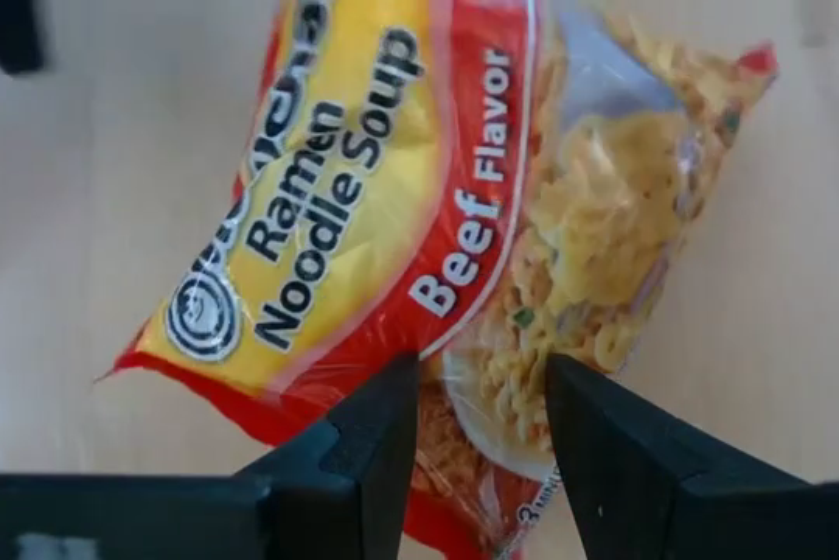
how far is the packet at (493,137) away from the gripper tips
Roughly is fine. That's about 5 centimeters.
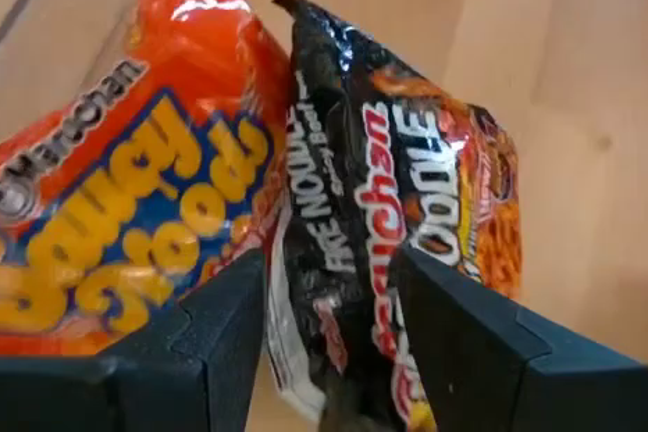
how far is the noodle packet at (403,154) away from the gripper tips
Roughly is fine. That's about 4 centimeters.
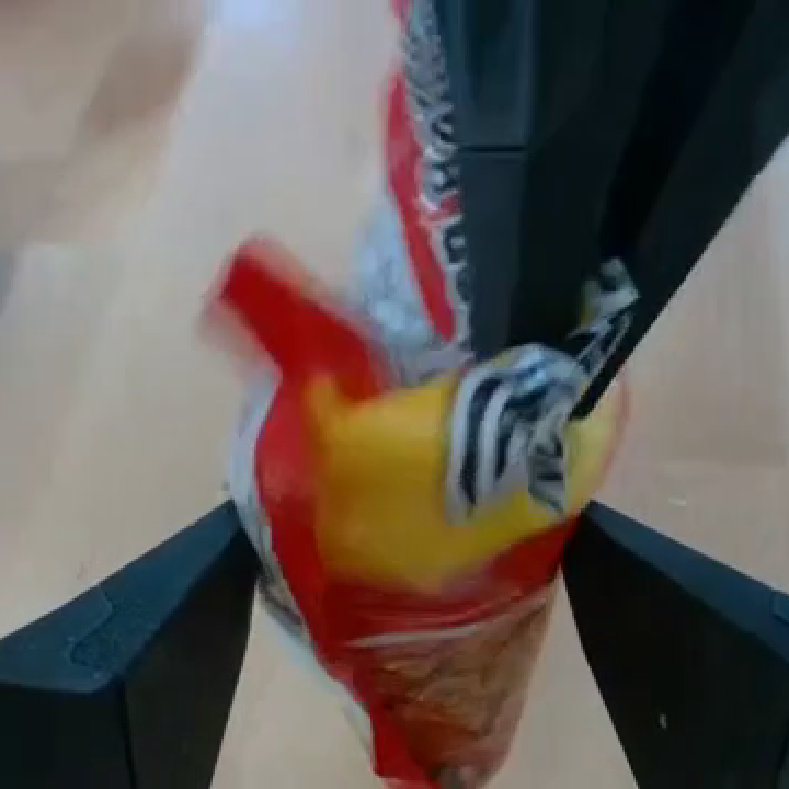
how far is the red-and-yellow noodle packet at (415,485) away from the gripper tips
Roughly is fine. That's about 3 centimeters.
